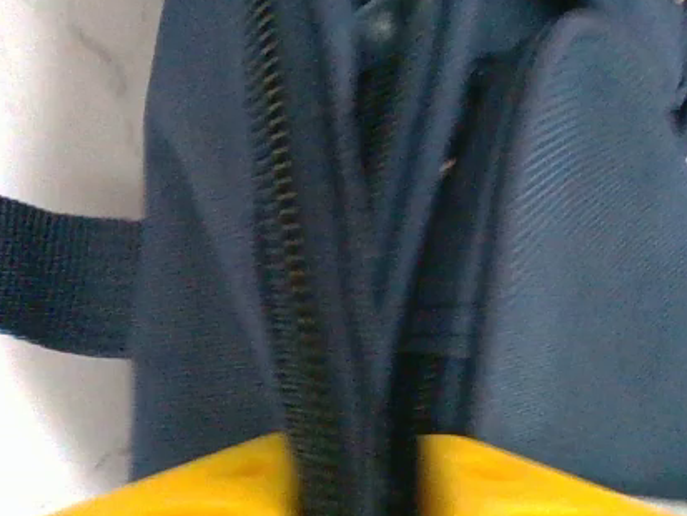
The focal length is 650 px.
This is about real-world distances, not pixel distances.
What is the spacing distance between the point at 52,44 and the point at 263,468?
0.115m

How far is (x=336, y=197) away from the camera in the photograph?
0.085 metres

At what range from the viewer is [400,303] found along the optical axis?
11.1 centimetres

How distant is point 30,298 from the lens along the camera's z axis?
0.145m

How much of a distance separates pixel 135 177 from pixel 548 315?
105mm

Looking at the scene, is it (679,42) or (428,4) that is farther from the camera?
(679,42)

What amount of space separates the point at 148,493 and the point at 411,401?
4.6 cm

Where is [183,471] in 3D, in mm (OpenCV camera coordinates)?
(-19, 26, 78)

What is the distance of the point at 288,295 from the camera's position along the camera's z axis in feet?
0.269

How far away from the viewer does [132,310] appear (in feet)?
0.507

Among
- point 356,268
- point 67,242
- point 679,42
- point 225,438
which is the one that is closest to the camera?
point 356,268

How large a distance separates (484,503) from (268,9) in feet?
0.224

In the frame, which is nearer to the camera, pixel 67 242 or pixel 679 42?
pixel 67 242

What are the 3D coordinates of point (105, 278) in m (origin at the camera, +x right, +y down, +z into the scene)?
(-0.055, 0.005, 0.151)

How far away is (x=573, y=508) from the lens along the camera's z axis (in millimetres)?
69

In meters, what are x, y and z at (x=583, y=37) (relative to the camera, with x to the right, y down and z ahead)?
(0.049, -0.045, 0.131)

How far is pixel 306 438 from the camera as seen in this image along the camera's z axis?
2.92 inches

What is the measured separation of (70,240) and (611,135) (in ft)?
0.401

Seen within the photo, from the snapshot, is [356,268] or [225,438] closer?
[356,268]

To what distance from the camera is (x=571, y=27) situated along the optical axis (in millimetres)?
129

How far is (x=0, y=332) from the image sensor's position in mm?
146

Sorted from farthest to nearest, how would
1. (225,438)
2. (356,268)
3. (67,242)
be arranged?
1. (67,242)
2. (225,438)
3. (356,268)

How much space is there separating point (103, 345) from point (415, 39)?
10.0cm
